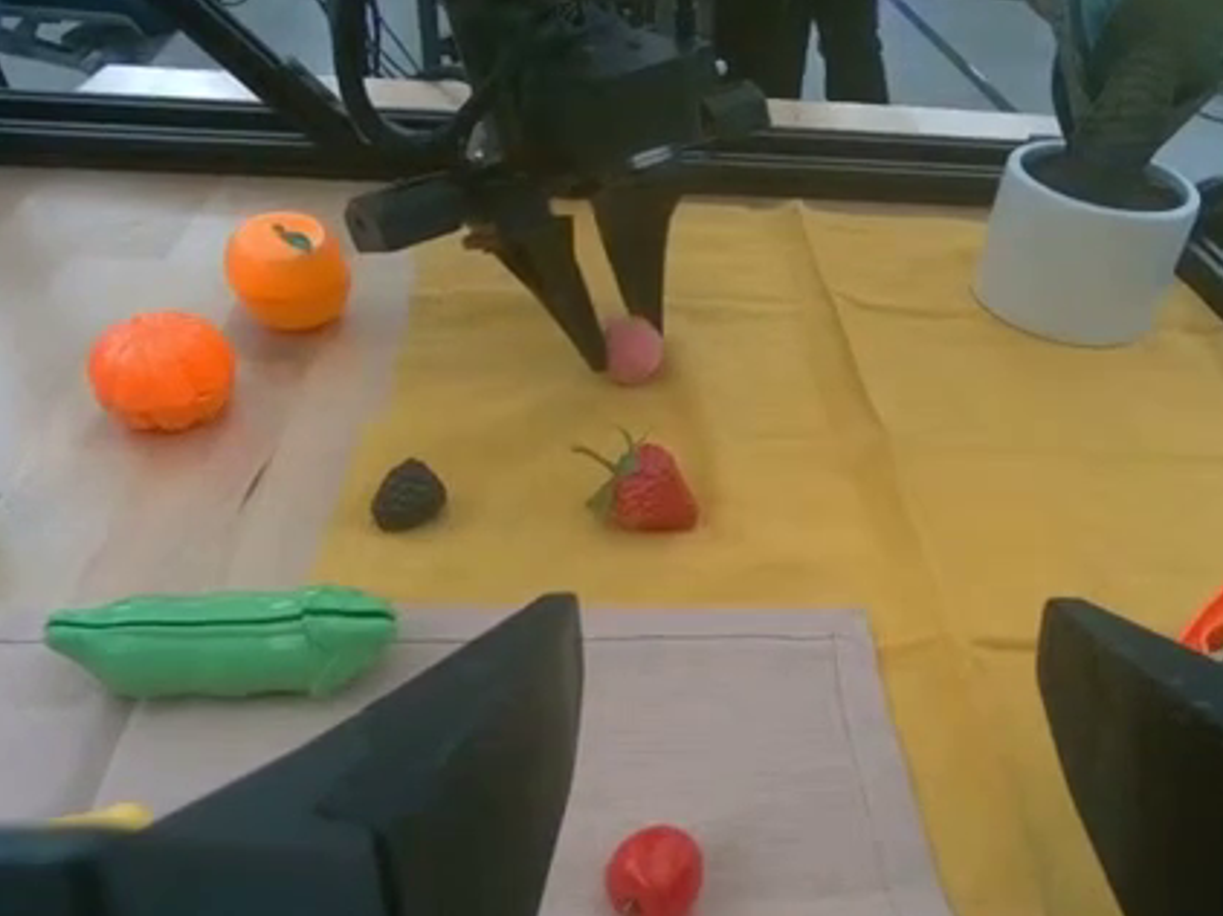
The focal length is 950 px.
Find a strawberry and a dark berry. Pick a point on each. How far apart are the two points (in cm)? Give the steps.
Strawberry: pixel (644, 488), depth ≈ 34.6 cm
Dark berry: pixel (407, 494), depth ≈ 34.3 cm
Gap across the image ≈ 8.6 cm
Depth gap = 34.6 - 34.3 = 0.3 cm
Distance = sqrt(gap across the image^2 + depth gap^2) = sqrt(8.6^2 + 0.3^2) = 8.6 cm
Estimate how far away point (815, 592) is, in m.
0.341
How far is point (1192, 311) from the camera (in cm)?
53.3
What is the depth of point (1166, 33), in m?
0.403
